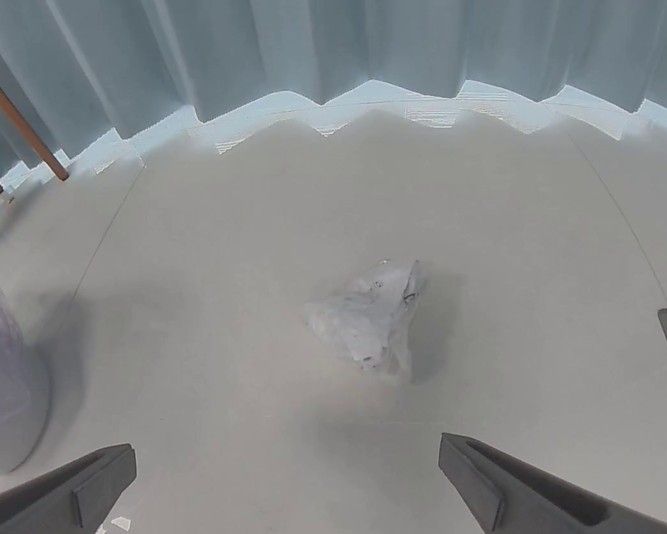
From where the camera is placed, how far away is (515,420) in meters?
0.26

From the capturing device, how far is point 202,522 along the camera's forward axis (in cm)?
22.8

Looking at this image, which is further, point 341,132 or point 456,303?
point 341,132

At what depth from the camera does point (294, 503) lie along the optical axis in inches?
9.37

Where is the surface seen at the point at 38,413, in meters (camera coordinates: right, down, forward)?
(-0.340, 0.169, 0.271)

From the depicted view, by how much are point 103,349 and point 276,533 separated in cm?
29.6

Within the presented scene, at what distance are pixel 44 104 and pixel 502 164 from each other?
34.88 inches

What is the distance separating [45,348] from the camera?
34.9 cm

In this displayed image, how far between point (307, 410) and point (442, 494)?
5.47 inches

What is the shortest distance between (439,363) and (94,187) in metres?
0.70

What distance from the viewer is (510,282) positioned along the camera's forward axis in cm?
35.1

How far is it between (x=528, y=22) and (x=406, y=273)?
0.52 m

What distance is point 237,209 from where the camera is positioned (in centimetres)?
46.7

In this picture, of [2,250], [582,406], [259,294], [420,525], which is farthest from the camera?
[2,250]

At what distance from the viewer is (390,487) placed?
242mm

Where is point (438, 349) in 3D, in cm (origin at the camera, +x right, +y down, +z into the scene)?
(10.4, 7.9, 31.3)

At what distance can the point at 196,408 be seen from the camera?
0.29m

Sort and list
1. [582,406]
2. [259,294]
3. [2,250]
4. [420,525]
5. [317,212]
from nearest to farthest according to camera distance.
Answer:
[420,525], [582,406], [259,294], [317,212], [2,250]

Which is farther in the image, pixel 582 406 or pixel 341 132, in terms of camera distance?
pixel 341 132

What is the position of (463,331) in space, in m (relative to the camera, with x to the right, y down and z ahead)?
(0.132, 0.063, 0.322)

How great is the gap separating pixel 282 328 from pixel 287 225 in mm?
152

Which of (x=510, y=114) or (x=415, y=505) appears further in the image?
(x=510, y=114)

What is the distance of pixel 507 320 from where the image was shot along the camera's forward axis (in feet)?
1.06
